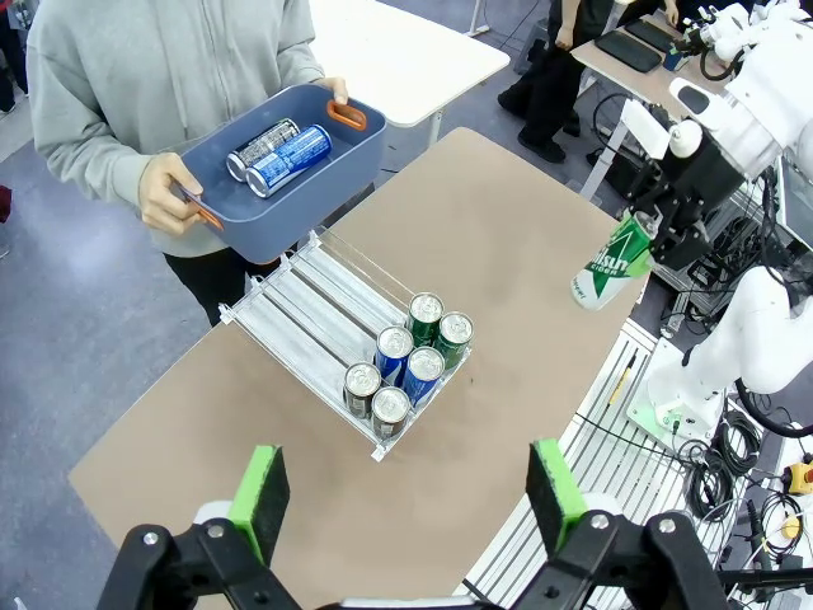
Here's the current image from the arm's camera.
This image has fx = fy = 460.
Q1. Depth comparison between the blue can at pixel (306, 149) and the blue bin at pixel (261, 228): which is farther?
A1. The blue can.

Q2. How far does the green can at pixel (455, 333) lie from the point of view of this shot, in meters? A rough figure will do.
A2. 0.66 meters.

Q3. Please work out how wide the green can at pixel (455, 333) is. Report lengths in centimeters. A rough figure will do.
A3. 4 centimeters.

